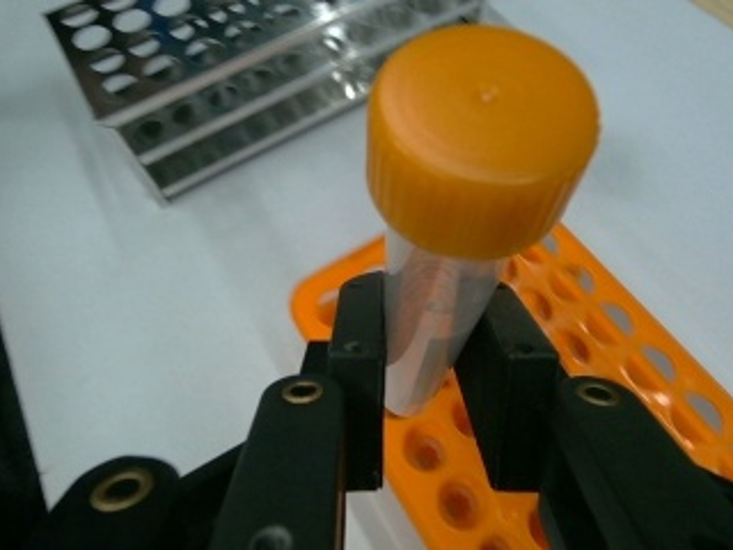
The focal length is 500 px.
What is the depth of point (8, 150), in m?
0.332
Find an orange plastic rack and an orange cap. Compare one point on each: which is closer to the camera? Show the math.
Orange plastic rack: pixel (615, 344), depth ≈ 19.7 cm
Orange cap: pixel (484, 118), depth ≈ 4.7 cm
Depths: 4.7 < 19.7
Closer to the camera: orange cap
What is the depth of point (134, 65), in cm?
25.6
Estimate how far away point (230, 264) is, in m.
0.283
